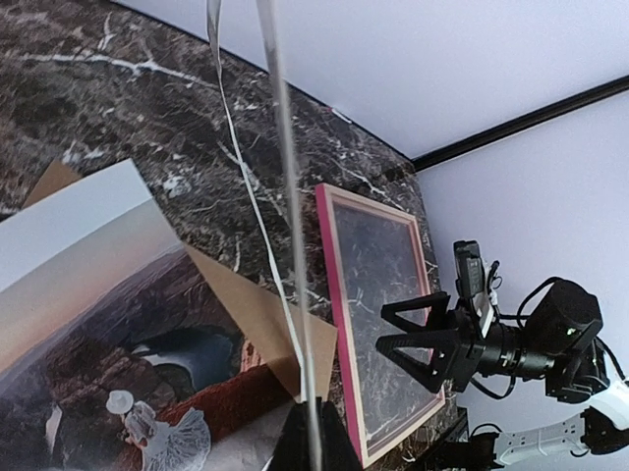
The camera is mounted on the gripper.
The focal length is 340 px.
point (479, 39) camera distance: 0.494 meters
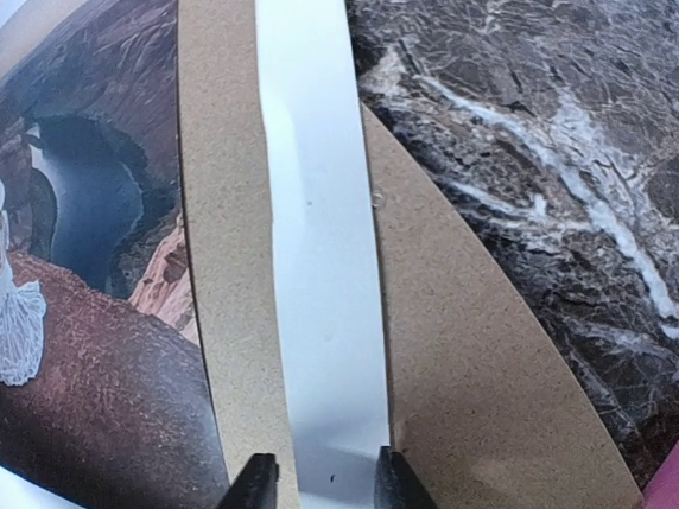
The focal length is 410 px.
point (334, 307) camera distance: 0.103 meters
